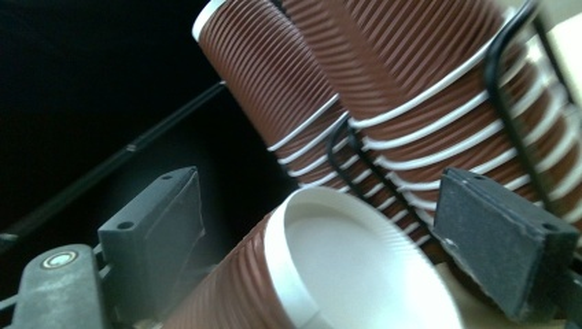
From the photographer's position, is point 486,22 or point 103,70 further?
point 103,70

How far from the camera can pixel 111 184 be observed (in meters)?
1.149

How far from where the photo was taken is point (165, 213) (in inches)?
2.84

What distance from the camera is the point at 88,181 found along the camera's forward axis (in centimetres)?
111.3

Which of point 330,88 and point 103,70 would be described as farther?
point 103,70

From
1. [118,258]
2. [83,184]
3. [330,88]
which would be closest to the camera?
[118,258]

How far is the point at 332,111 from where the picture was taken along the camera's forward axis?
0.212 m

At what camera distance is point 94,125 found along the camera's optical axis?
3.793 feet

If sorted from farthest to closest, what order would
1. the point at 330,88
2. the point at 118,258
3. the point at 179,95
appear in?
the point at 179,95 → the point at 330,88 → the point at 118,258

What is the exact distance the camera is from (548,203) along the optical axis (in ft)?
0.409

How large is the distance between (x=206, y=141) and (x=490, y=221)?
1346 millimetres

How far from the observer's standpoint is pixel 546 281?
62 mm

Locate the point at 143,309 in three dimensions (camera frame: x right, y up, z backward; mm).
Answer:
(-34, -33, -68)

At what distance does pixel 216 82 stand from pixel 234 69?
126.8 centimetres

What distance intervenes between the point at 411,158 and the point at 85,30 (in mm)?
1462

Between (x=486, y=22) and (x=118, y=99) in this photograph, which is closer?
(x=486, y=22)

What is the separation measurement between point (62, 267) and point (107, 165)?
127.2 centimetres

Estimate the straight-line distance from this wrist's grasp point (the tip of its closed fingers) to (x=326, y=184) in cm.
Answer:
11.6

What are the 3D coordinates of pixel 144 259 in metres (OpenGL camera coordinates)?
(-0.032, -0.021, -0.065)

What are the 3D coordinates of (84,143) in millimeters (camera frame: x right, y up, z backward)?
(-787, 80, -1132)

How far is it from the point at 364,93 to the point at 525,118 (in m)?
0.068

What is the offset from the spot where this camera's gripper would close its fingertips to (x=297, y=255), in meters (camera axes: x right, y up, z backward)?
(-0.007, -0.022, 0.021)

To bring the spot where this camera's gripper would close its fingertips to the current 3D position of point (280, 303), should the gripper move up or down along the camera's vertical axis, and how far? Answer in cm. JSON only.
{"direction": "down", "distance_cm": 2.5}

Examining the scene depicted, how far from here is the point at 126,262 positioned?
0.210 ft

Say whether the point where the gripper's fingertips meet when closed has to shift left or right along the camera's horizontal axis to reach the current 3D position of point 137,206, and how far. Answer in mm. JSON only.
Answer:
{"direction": "left", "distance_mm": 45}

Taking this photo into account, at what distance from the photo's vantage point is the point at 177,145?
1.282m

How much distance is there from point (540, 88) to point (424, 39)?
0.056 m
